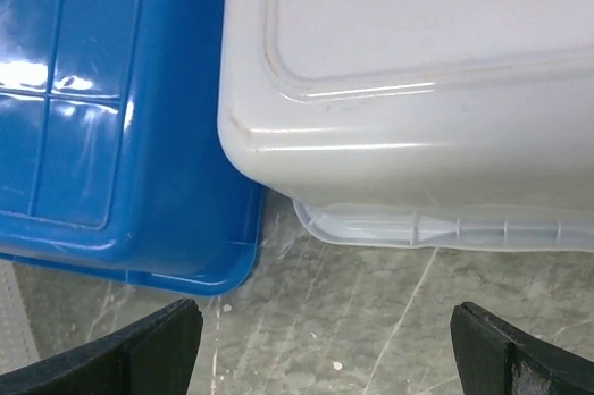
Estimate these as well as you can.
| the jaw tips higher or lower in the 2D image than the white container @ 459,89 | lower |
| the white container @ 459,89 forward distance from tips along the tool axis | 3 in |
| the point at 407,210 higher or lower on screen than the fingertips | higher |
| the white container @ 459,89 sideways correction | 2 in right |
